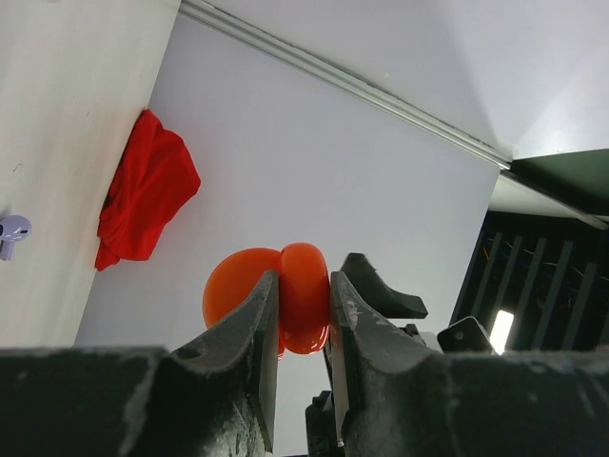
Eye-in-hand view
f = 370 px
Q: How far away does the spot at pixel (x=361, y=260) sit from the point where this was shot (cm)?
A: 28.8 cm.
Q: Distance of the spot at pixel (x=559, y=136) relative to the spot at pixel (x=339, y=312) (cm)?
A: 93.7 cm.
Q: How much is the distance from the spot at pixel (x=361, y=260) to the spot at pixel (x=376, y=361) (cm)?
A: 22.4 cm.
Q: Range to the spot at pixel (x=109, y=42) (cm)?
A: 30.3 cm.
Q: Which sits in front relative to the camera, the spot at pixel (x=520, y=334) or the spot at pixel (x=376, y=361)?
A: The spot at pixel (x=376, y=361).
